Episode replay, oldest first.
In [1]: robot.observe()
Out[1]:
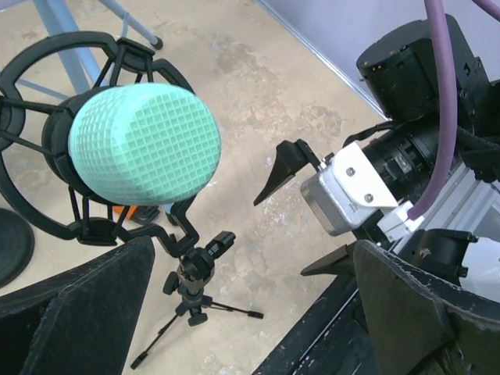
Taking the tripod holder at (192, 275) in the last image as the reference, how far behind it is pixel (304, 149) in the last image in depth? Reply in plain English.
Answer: 11.4 cm, approximately.
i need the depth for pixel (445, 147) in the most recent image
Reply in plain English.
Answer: Looks like 16.2 cm.
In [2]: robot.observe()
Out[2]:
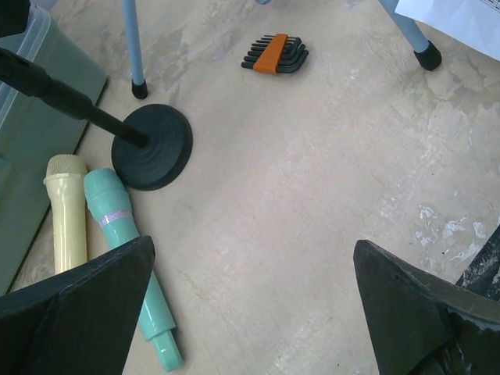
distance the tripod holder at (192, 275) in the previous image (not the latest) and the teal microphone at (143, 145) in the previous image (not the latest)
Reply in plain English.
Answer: That's roughly 11.2 cm.
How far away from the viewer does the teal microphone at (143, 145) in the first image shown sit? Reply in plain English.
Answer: 10.0 cm from the camera.
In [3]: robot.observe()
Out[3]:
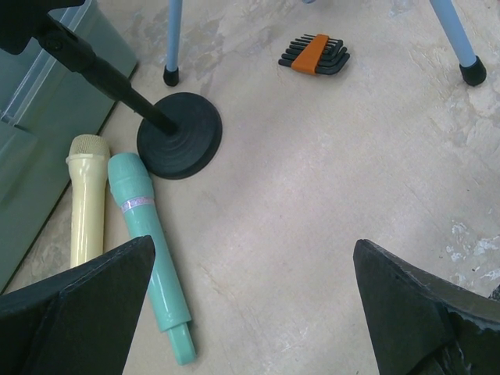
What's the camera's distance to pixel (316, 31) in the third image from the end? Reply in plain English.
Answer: 71.8 cm or so.
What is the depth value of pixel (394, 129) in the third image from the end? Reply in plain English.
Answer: Somewhere near 27.0 cm.
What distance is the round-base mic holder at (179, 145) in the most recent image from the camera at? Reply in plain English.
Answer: The round-base mic holder at (179, 145) in the most recent image sits about 39.6 cm away.
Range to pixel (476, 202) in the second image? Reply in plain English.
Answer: That's 28.4 cm.
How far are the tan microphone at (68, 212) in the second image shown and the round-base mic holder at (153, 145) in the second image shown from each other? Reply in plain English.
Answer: Approximately 12.8 cm.
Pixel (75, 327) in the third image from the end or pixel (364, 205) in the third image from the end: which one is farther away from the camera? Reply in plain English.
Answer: Looks like pixel (364, 205) in the third image from the end.
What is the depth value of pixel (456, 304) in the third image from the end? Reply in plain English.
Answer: Estimated at 7.4 cm.
